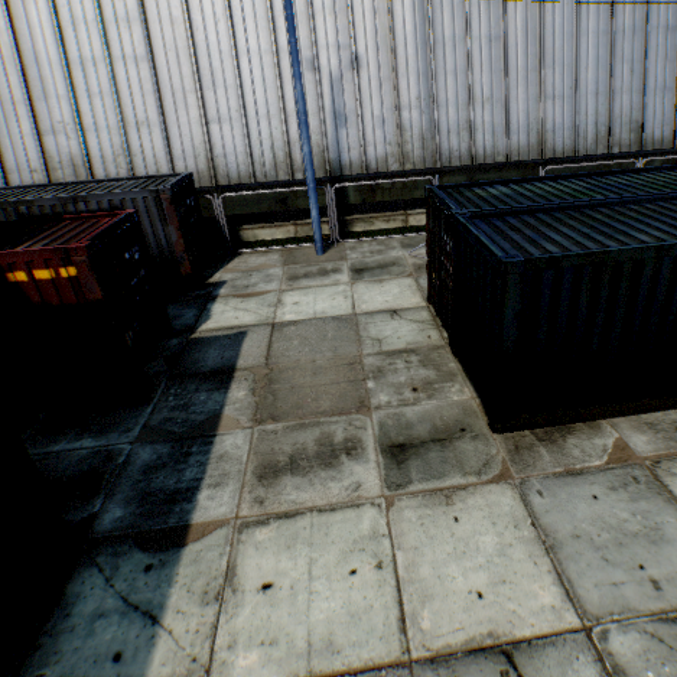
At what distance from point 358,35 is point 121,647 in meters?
18.4

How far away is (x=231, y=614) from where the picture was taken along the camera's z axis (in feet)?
18.4

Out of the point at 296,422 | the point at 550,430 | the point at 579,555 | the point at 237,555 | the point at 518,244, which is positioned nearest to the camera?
the point at 579,555

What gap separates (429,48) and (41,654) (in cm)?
1917

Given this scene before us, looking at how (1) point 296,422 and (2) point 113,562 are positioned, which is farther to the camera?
(1) point 296,422

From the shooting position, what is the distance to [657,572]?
204 inches

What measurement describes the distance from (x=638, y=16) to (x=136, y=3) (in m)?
18.7

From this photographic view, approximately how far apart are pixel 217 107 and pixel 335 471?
49.6 ft

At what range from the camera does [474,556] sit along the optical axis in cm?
571

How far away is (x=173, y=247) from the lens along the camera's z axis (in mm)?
13706

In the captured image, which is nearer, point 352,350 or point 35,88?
point 352,350

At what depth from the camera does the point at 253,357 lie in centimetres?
1046

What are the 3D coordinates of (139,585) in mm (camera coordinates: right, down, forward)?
(-2356, 2955, 6088)

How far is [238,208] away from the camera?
60.0 ft

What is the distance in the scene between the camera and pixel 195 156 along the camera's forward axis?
1759 centimetres

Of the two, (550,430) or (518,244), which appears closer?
(518,244)

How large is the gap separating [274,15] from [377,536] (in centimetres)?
1760

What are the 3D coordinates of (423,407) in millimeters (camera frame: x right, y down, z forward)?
(1562, 1221, 8252)

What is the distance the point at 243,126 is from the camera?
17.3m

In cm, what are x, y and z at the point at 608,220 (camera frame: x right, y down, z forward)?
(467, -205, 740)

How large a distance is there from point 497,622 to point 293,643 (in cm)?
219

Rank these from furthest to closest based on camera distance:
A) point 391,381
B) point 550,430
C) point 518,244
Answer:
point 391,381 > point 550,430 > point 518,244

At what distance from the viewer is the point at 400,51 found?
1651cm
